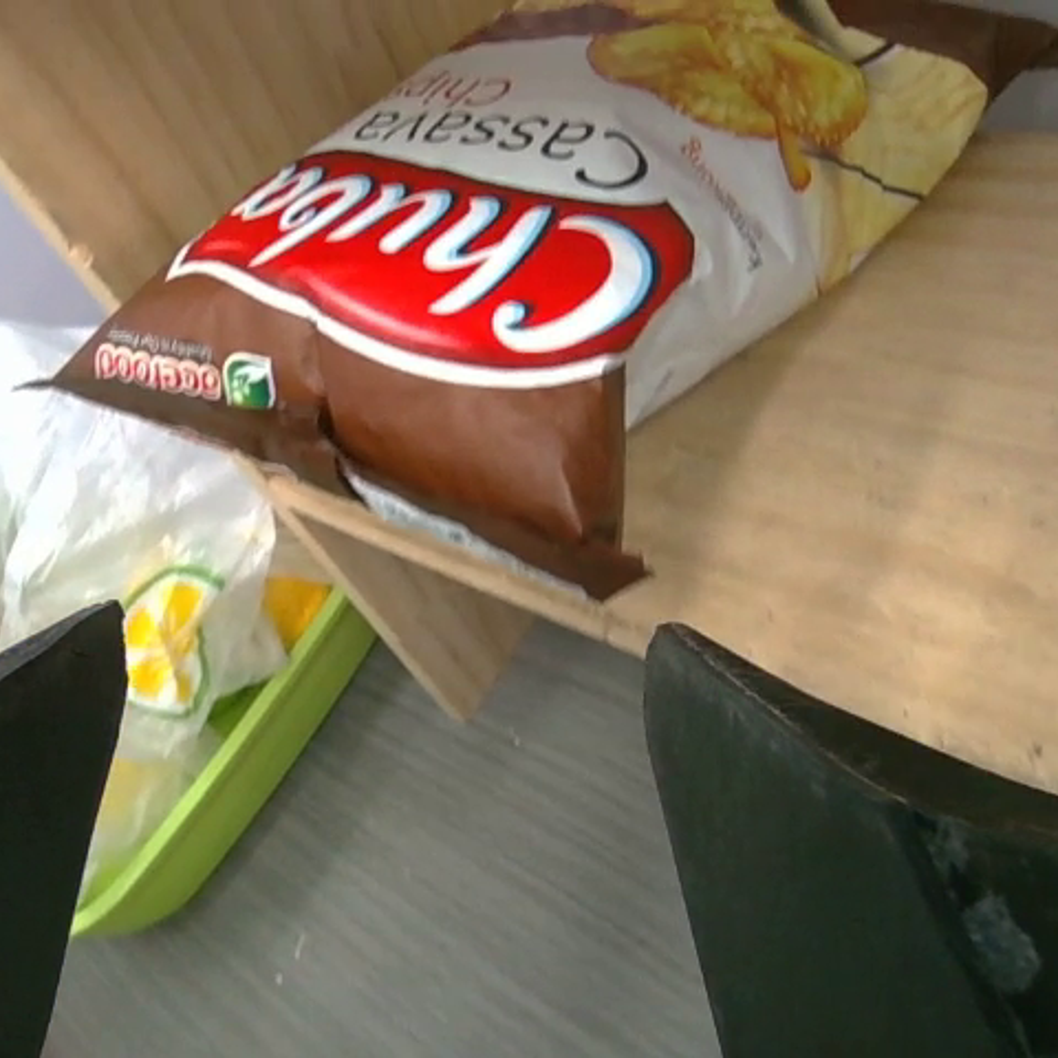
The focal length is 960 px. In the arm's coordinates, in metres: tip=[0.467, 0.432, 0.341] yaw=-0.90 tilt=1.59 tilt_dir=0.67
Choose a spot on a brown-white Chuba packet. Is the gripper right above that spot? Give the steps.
Brown-white Chuba packet: at (486, 245)
Where the gripper would land: (545, 870)
Offset right in the picture: about 0.025 m (as if seen from straight overhead; perspective puts the point's pixel left of the landing spot)
Offset up in the picture: about 0.093 m
Picture right, in the arm's axes = (cos(yaw), sin(yaw)) = (cos(-0.90), sin(-0.90)) = (0.622, -0.783)
Picture up, in the arm's axes = (-sin(yaw), cos(yaw)) = (0.783, 0.622)
Move = offset right * picture right + offset up * picture up = 0.025 * (0.622, -0.783) + 0.093 * (0.783, 0.622) = (0.088, 0.038) m
Goal = tip + move = (0.467, 0.432) + (0.088, 0.038) = (0.555, 0.470) m
Distance to move = sqrt(0.088^2 + 0.038^2) = 0.096 m
Lined up (within 0.02 m)? 0.096 >= 0.02, so no
